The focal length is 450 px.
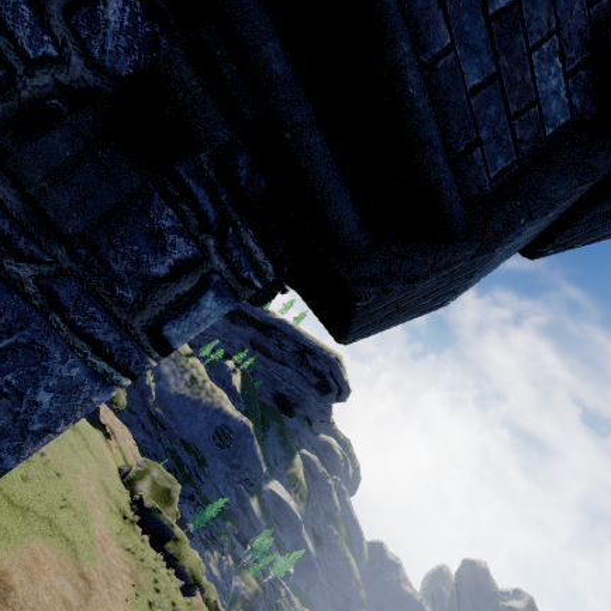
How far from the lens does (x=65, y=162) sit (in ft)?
5.09

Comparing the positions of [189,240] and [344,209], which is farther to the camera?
[189,240]

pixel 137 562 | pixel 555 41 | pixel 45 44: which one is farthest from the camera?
pixel 137 562

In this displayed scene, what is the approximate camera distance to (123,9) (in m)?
1.62

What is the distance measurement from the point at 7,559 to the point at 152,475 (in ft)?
113

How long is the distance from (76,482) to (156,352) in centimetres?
4136

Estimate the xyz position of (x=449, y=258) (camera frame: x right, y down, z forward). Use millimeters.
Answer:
(576, -187, 1925)

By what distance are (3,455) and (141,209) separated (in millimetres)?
1360

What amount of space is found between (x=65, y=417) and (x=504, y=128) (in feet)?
7.69

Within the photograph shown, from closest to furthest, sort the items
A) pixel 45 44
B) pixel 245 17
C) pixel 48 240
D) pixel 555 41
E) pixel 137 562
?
pixel 245 17 → pixel 45 44 → pixel 48 240 → pixel 555 41 → pixel 137 562

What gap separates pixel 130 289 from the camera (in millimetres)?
1947

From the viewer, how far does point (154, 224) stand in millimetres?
1906

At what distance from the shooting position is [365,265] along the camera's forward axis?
192 cm

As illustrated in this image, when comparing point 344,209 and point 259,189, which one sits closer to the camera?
point 344,209

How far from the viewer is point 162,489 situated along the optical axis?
52.5 m

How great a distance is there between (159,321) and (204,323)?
26cm

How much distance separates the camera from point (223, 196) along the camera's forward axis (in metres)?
2.00

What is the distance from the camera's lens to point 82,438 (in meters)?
48.2

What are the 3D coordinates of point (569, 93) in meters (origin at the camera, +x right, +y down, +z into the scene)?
(1.07, -0.87, 2.02)

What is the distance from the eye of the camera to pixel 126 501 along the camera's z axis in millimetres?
44984

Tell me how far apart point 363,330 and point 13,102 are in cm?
185

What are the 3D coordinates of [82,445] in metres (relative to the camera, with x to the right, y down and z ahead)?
(-24.53, 15.38, 46.38)

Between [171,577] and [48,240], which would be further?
[171,577]
